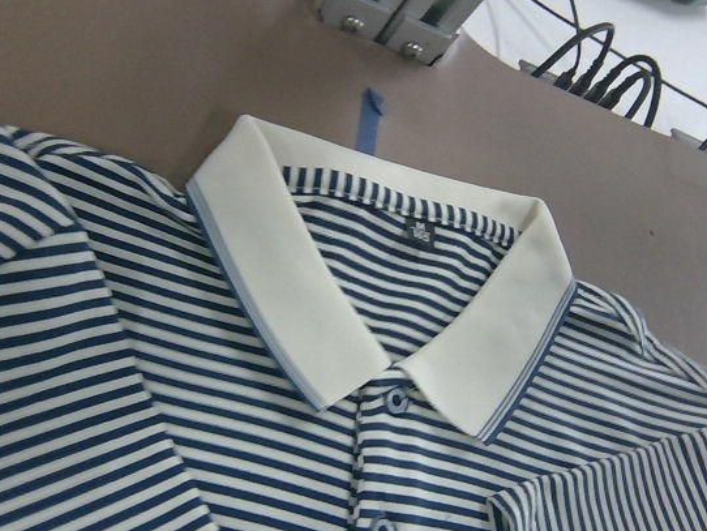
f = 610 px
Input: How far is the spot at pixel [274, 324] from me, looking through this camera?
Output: ~22.5 centimetres
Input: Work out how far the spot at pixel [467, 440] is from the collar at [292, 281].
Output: ~10.0 centimetres
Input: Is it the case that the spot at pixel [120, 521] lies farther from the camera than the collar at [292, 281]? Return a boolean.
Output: False
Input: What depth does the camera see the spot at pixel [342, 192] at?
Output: ~25.5 centimetres
